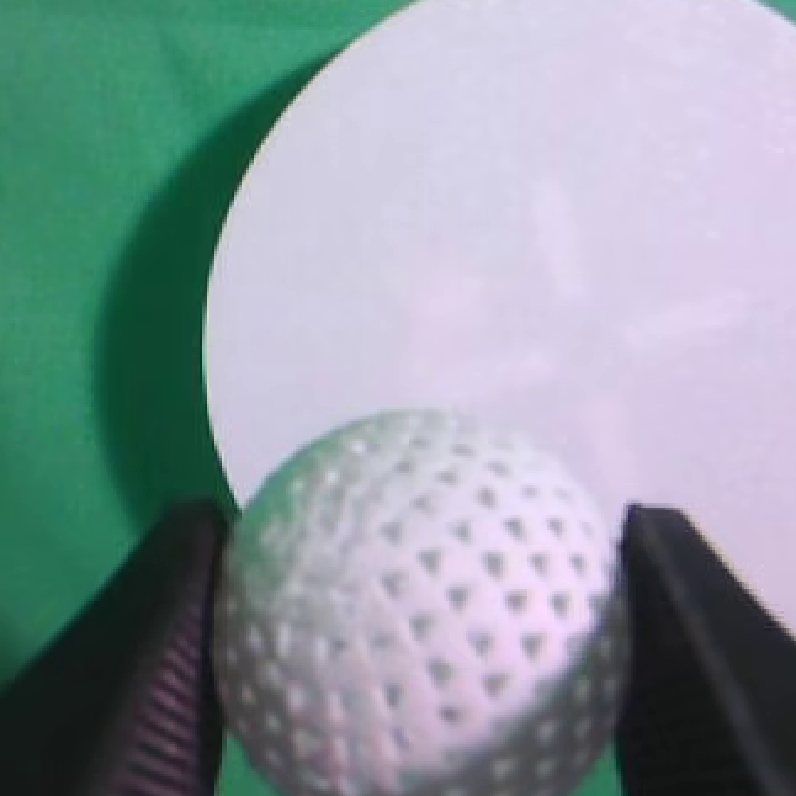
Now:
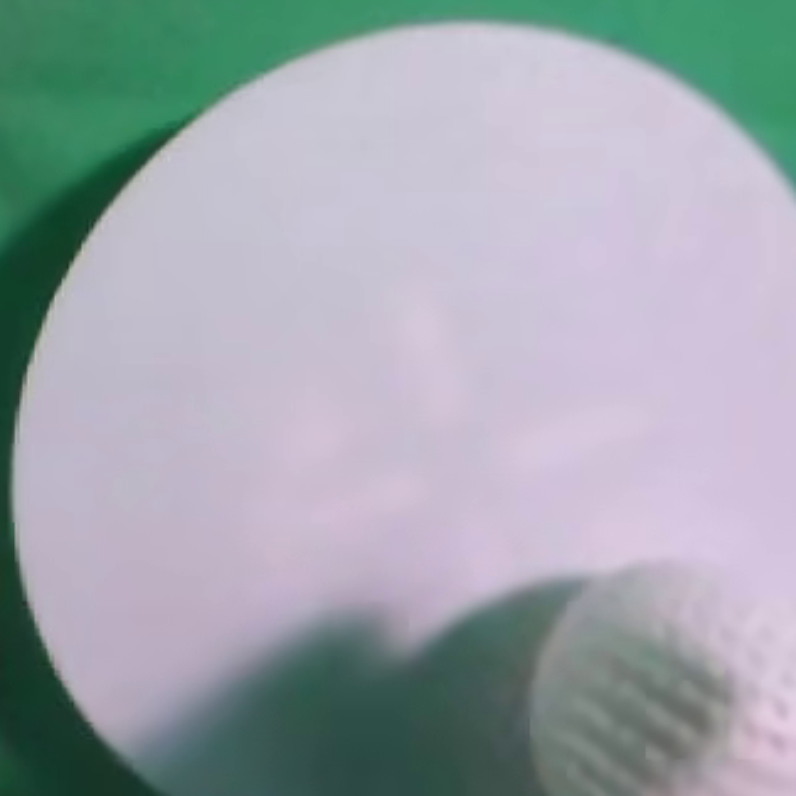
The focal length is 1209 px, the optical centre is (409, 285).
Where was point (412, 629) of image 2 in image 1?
hidden
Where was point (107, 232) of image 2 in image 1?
[278, 133]
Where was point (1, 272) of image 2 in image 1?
[182, 174]
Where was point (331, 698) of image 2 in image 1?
hidden
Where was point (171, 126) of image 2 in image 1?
[331, 51]
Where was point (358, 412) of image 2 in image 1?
[487, 299]
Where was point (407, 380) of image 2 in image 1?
[531, 272]
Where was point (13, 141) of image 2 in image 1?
[197, 62]
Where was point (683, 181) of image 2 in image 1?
[783, 101]
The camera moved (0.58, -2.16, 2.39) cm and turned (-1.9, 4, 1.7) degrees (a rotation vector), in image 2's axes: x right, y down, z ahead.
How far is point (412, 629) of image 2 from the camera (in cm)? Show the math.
Match in image 1: hidden, so can't triangulate
Depth ≈ 17.0 cm
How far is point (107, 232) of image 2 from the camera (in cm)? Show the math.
Match in image 1: (278, 133)
Lens distortion: small
Without the rotation = (278, 133) rotated by (1.9, -4, -1.7) degrees = (186, 96)
Parallax in y = 96 - 232 = -136 px
Pixels from centre = 96 - 285 = -189 px
Depth = (focal length · move down - pixels from centre · move ahead) / parallax = (1209 · (-2.16) - (-189) · 2.39) / (-136) = (-2611.44 - (-451.71)) / (-136) = -2159.73 / (-136) = 15.9 cm
